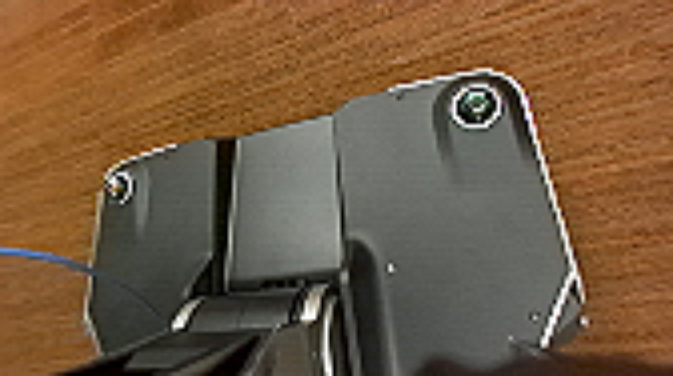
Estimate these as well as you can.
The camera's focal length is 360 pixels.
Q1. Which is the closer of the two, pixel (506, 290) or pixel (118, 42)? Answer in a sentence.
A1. In the comparison between pixel (506, 290) and pixel (118, 42), the closer to the camera is pixel (506, 290).

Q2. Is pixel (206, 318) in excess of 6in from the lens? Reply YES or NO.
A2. YES

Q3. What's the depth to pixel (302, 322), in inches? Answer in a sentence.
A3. The distance from the camera to pixel (302, 322) comes out to 13.0in.

